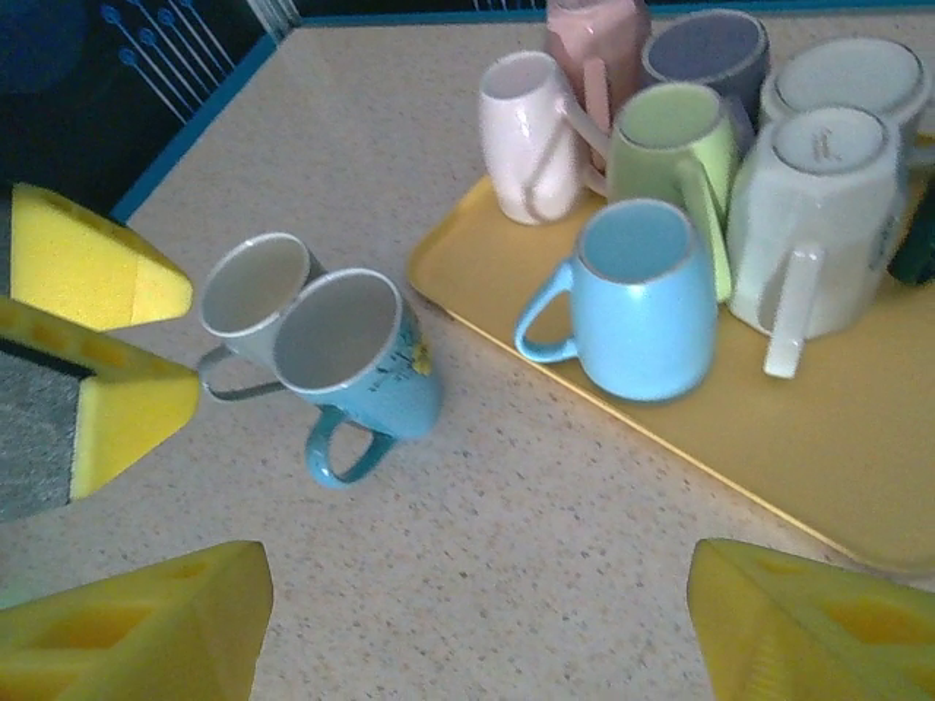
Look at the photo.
Query: Give the depth of the dark violet mug @ (709, 53) relative to the camera.
Result: Close to 35.5cm.
Query: What is the true 3D distance from the light blue mug @ (643, 307) to the cream mug @ (241, 286)?
Result: Looks like 27.1cm.
Query: depth from camera for the pale pink mug @ (525, 140)
Result: It's about 38.2cm away.
Query: What distance is the white mug @ (813, 199) from the camera at?
Result: 26.0cm, roughly.
Query: Give the depth of the light blue mug @ (643, 307) relative to the camera.
Result: It's roughly 27.2cm from the lens.
Query: Which is closer to the camera if you compare the cream mug @ (241, 286) and the grey-white mug @ (855, 72)?
Result: The grey-white mug, I think.
Query: How broad is the light blue mug @ (643, 307)?
Result: Around 9.0cm, I'd say.
